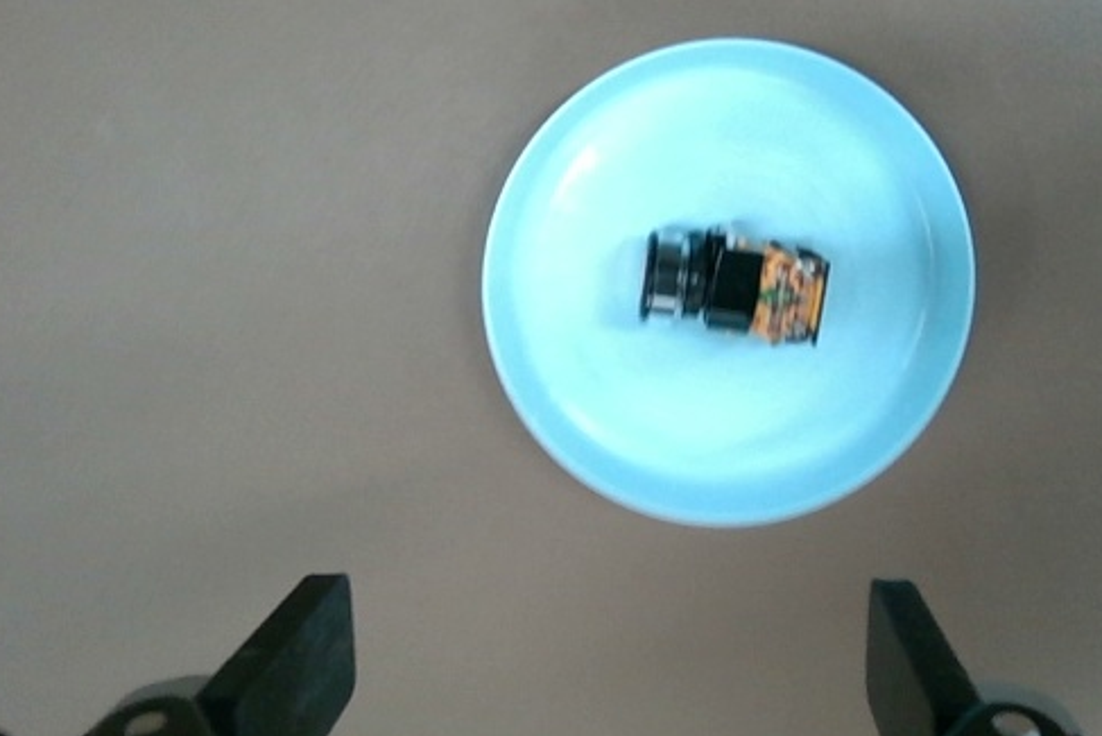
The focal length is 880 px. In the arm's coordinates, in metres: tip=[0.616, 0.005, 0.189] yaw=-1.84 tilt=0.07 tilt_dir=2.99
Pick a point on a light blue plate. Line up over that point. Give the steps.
Light blue plate: pixel (691, 422)
Going straight down, the gripper lands at: (636, 379)
Error right in the picture ≈ 0.022 m
Error up in the picture ≈ -0.019 m
Picture right, in the arm's axes = (cos(yaw), sin(yaw)) = (cos(-1.84), sin(-1.84)) = (-0.266, -0.964)
Picture up, in the arm's axes = (-sin(yaw), cos(yaw)) = (0.964, -0.266)
Move = error right × picture right + error up × picture up = 0.022 × (-0.266, -0.964) + (-0.019) × (0.964, -0.266) = (-0.024, -0.016) m
New position = tip + move = (0.616, 0.005) + (-0.024, -0.016) = (0.592, -0.011) m
Distance to move = √((-0.024)² + (-0.016)²) = 0.029 m
Lined up before moving (within 0.02 m)? 0.029 ≥ 0.02, so no
